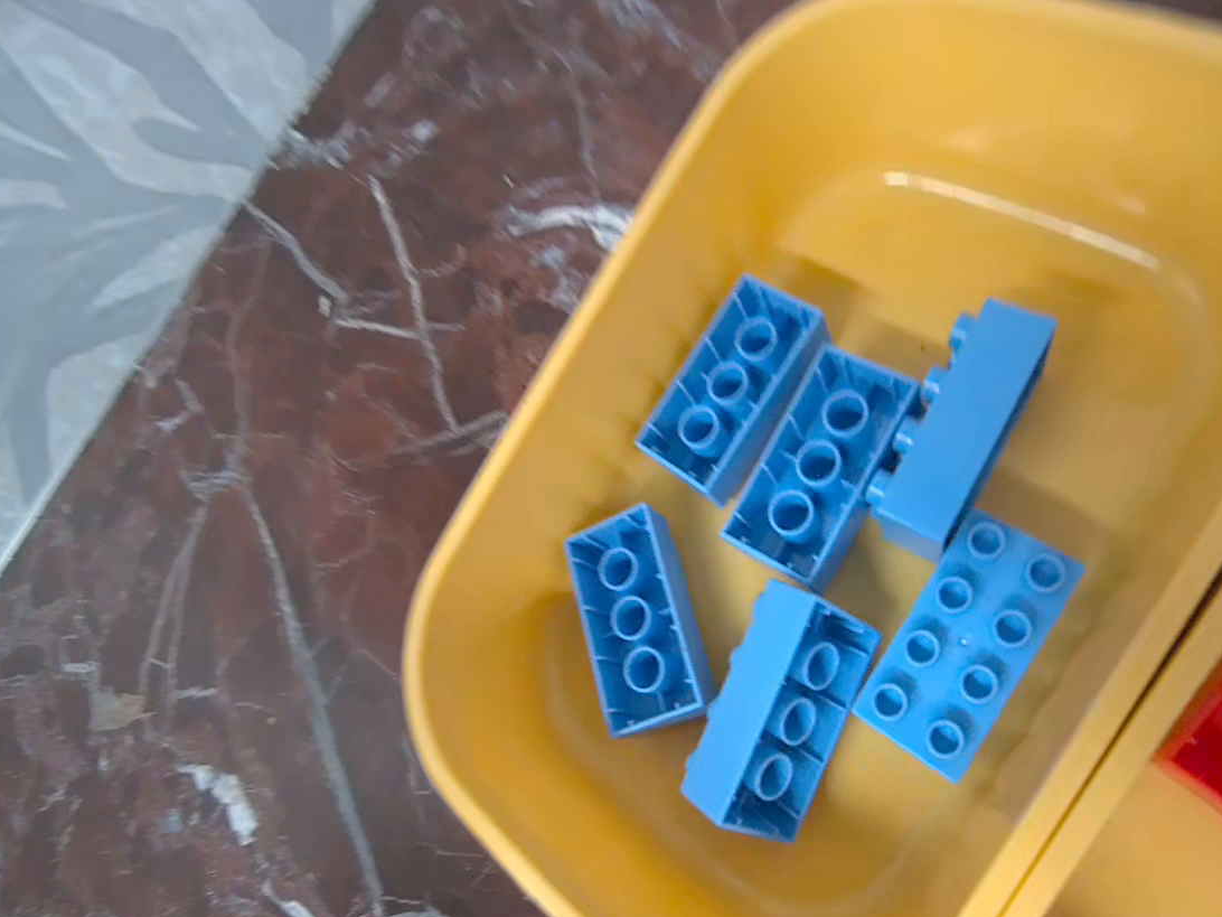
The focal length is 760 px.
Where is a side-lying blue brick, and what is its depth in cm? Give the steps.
Position in the image: (633, 609)
Endpoints: (611, 518), (665, 724)
Size in the image = sqrt((665 - 611)**2 + (724 - 518)**2) = 213 px
Physical size ~ 6.6 cm
Distance = focal length * physical size / size in the image = 760 * 6.6 / 213 = 23.5 cm
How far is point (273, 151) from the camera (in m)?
0.402
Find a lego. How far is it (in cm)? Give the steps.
Position in the image: (798, 515)
Endpoints: (773, 565), (876, 365)
Size in the image = sqrt((876 - 773)**2 + (565 - 365)**2) = 225 px
Physical size ~ 6.5 cm
Distance = focal length * physical size / size in the image = 760 * 6.5 / 225 = 22.0 cm
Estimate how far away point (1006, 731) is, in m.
0.201
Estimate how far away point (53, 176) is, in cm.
41.2
